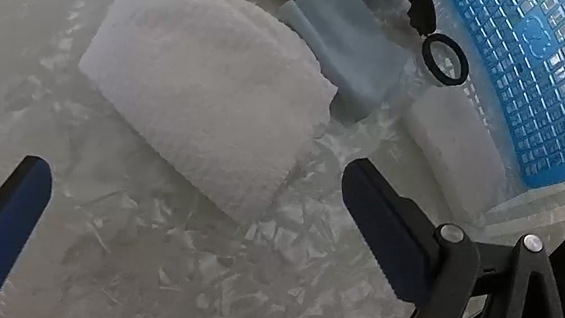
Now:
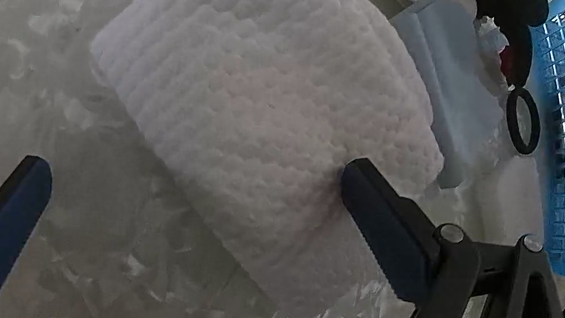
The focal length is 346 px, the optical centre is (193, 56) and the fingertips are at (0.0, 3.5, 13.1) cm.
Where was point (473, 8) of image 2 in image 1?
out of view
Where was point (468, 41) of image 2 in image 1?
[361, 10]
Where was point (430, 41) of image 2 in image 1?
[317, 16]
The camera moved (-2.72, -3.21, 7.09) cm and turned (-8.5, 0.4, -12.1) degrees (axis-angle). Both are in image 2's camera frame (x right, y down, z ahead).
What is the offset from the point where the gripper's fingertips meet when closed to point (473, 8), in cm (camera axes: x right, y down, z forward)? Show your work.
Same point in image 1: out of view, so can't triangulate
Depth by eye ~ 14.9 cm
Right of the camera ~ 16.1 cm
Down from the camera ~ -2.8 cm
From the fingertips = (right, down, depth) - fingertips = (16.1, -2.8, 14.9) - (0.0, 3.5, 13.1) = (16.1, -6.3, 1.8) cm
If I closed now, would that point be between the fingertips? no
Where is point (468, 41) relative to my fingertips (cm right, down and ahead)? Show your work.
Same point in image 1: (361, 10)
Lens distortion: too large to triangulate
Depth by eye ~ 14.1 cm
Right of the camera ~ 14.6 cm
Down from the camera ~ -0.8 cm
From the fingertips = (right, down, depth) - fingertips = (14.6, -0.8, 14.1) - (0.0, 3.5, 13.1) = (14.6, -4.3, 1.0) cm
If I closed now, would that point be between the fingertips? no
